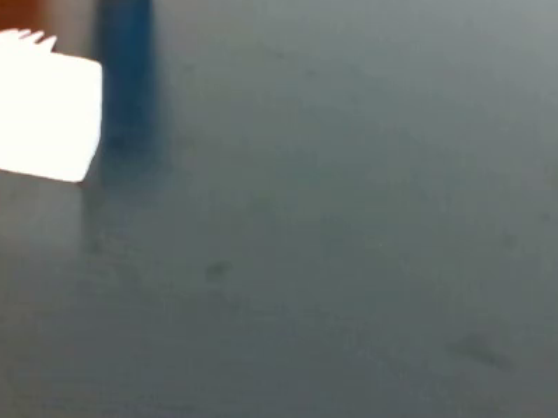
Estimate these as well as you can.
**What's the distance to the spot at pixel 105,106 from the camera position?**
33.5 cm

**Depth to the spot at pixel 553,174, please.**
34.9 cm

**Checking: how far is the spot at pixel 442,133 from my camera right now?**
35.9 cm

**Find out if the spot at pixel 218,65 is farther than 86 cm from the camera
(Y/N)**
N

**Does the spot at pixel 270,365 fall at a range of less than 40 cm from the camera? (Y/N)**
Y

